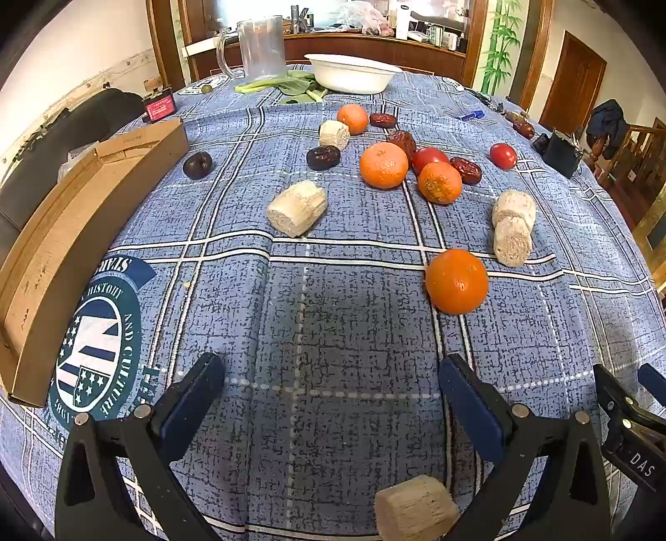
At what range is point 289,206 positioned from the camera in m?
0.137

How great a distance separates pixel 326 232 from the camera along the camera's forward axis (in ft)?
0.512

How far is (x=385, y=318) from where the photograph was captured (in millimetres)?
124

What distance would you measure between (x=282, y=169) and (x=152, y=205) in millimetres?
119

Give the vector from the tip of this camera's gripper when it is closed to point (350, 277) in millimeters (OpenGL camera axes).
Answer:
(10, 36, -7)

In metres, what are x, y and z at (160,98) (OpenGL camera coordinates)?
(-0.298, 0.316, -0.284)

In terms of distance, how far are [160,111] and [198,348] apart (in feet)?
1.483

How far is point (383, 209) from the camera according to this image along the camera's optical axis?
0.552 feet

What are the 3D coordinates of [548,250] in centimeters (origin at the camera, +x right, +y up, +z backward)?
(16.3, 2.2, -14.0)

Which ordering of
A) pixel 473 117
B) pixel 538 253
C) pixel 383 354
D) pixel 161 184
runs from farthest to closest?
pixel 473 117 > pixel 161 184 > pixel 538 253 > pixel 383 354

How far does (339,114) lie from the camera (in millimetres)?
217

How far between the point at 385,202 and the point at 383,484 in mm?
170

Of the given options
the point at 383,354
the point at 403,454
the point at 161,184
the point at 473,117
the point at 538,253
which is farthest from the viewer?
the point at 473,117

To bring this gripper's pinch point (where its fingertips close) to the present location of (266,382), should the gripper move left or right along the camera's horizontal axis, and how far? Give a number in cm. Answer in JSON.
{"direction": "left", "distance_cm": 2.9}

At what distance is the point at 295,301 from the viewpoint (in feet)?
0.426

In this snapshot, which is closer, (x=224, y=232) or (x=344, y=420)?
(x=344, y=420)

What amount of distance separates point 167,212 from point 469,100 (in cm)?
52.3

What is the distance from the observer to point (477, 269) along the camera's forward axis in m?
0.111

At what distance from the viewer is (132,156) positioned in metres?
0.234

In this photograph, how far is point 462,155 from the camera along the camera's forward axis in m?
0.221

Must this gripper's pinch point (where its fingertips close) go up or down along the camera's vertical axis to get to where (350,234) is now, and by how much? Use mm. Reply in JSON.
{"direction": "up", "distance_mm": 63}

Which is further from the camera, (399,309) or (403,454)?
(399,309)

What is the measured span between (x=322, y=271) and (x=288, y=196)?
0.154ft

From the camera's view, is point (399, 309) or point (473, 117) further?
point (473, 117)

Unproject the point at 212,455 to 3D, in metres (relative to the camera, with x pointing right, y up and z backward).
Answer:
(-0.052, -0.077, -0.083)

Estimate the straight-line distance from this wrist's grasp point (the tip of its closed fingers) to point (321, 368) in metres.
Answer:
0.021

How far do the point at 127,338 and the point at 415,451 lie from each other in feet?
0.538
